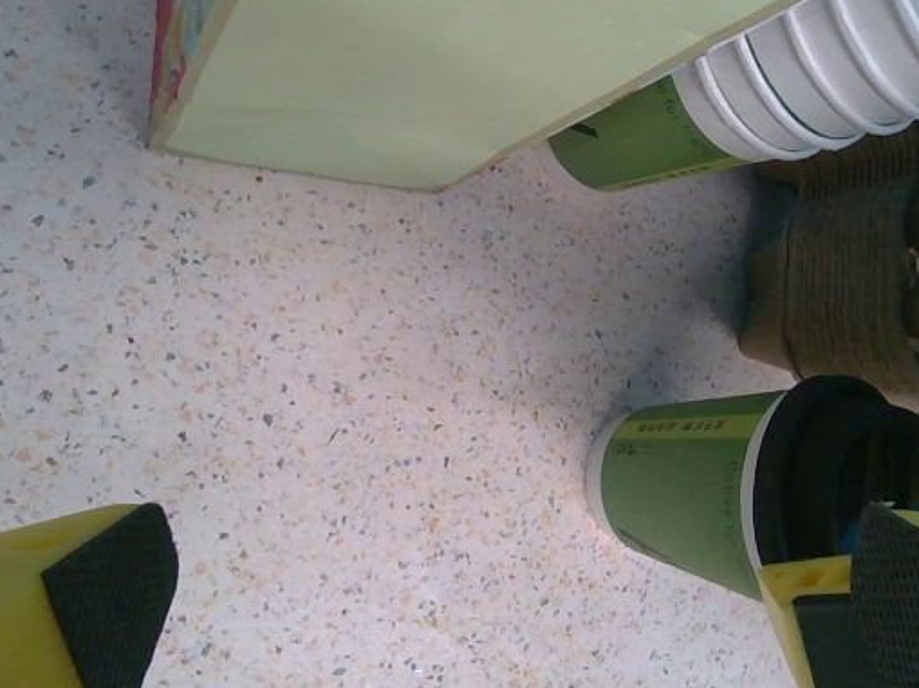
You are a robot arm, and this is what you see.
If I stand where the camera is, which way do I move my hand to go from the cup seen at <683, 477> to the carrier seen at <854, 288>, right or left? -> right
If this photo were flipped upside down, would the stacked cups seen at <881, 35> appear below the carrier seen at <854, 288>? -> yes
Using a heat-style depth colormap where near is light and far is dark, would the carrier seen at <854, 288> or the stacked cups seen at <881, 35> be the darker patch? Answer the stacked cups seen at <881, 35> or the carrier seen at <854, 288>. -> the carrier
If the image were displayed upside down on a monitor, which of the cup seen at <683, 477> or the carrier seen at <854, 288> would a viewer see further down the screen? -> the carrier
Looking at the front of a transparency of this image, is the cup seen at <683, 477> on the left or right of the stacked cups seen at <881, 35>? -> left
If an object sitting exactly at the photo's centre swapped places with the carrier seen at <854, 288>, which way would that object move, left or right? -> right
